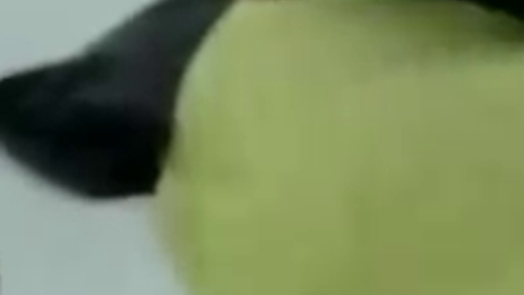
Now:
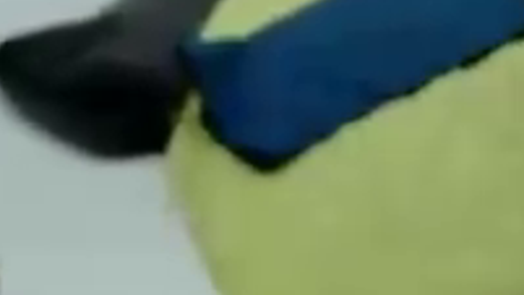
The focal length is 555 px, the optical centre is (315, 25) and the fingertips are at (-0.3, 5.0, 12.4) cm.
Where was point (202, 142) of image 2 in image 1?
[189, 182]
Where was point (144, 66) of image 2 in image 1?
[130, 104]
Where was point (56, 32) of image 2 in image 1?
[42, 72]
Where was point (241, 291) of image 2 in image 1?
out of view
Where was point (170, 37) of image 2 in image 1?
[155, 75]
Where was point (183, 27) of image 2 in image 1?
[168, 65]
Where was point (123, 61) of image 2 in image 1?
[110, 99]
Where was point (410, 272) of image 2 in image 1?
out of view
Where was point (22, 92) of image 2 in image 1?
[9, 133]
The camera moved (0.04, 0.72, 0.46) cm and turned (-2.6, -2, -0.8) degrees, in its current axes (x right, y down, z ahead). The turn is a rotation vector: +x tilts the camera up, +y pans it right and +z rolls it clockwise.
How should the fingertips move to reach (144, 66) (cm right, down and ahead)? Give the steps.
In image 1: (130, 104)
Lens distortion: too large to triangulate
Depth ≈ 27.9 cm
Right of the camera ≈ -8.9 cm
Down from the camera ≈ 2.1 cm
Offset = (right, down, depth) - fingertips = (-8.9, 2.1, 27.9) - (-0.3, 5.0, 12.4) = (-8.6, -2.9, 15.5) cm
Between the fingers? no
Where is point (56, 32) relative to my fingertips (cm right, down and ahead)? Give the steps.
In image 1: (42, 72)
Lens distortion: too large to triangulate
Depth ≈ 30.1 cm
Right of the camera ≈ -15.3 cm
Down from the camera ≈ 0.4 cm
Offset = (right, down, depth) - fingertips = (-15.3, 0.4, 30.1) - (-0.3, 5.0, 12.4) = (-15.0, -4.6, 17.7) cm
Between the fingers? no
